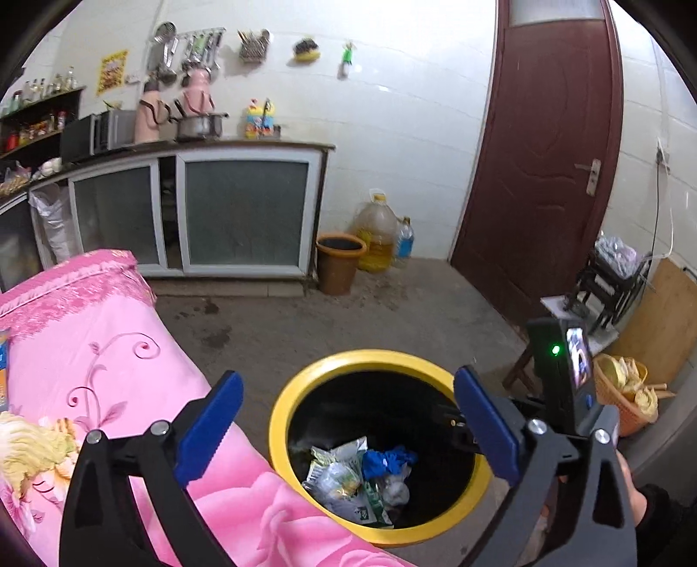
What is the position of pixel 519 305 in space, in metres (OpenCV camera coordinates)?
(1.021, 0.049, 1.368)

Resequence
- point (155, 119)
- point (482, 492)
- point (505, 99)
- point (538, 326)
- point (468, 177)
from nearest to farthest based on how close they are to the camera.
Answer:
point (538, 326)
point (482, 492)
point (155, 119)
point (505, 99)
point (468, 177)

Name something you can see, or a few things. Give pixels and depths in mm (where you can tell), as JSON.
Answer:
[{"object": "pink flowered cloth", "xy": [87, 349]}, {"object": "blue glove", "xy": [387, 461], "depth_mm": 360}, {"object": "oil jug", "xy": [376, 230], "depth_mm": 1601}, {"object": "cabinet", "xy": [244, 214], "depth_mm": 1051}, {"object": "brown bucket", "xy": [340, 261], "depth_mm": 1292}]

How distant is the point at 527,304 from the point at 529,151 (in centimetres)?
91.9

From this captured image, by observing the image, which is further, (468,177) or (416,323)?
(468,177)

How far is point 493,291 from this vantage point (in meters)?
1.601

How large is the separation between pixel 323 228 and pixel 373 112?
852 millimetres

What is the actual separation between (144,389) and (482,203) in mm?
2012

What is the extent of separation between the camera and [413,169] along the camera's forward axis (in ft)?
5.412

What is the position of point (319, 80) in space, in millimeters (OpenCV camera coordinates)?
(-173, -1281, 1198)

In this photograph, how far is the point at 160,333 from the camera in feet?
1.005

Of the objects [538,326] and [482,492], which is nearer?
[538,326]

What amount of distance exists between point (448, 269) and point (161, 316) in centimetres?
193.4

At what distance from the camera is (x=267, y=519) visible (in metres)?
0.136

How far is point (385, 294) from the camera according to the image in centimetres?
150.5

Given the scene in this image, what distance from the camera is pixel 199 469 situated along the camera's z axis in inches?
2.56

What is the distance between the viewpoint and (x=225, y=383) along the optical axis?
0.316 feet

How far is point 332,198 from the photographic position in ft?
5.436
